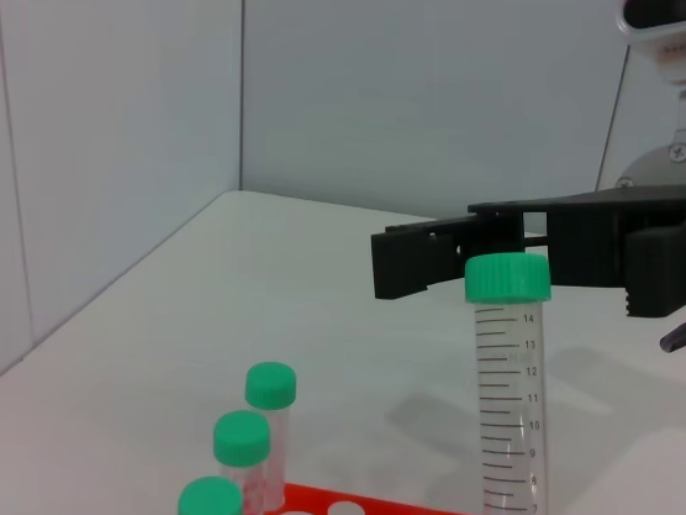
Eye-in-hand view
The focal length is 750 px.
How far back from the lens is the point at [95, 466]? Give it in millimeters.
417

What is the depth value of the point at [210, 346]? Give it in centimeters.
53.6

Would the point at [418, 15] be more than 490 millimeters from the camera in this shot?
yep

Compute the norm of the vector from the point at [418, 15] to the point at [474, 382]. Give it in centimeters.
38.0

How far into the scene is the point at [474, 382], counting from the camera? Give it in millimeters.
526

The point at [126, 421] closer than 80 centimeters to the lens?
yep

